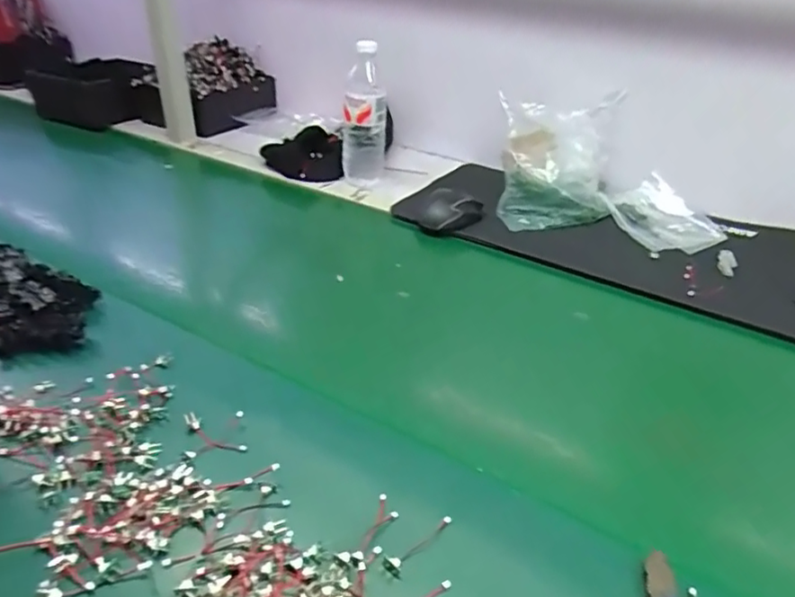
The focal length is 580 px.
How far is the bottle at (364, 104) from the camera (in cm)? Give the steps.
Endpoints: (367, 40), (362, 185)
Physical size ≈ 23.9 cm
Size in the image = √((367 - 362)² + (185 - 40)²) = 145 px
Distance = focal length × physical size / size in the image = 580 × 23.9 / 145 = 95.6 cm
